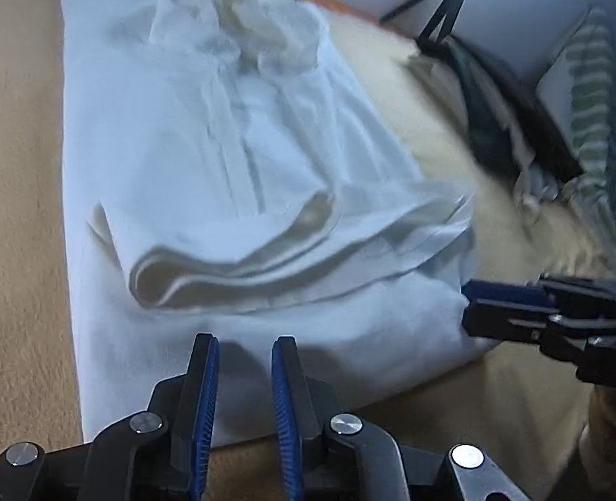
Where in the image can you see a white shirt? 222,126
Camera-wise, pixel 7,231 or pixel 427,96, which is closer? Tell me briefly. Pixel 7,231 is closer.
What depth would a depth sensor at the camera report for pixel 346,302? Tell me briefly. About 16.9 centimeters.
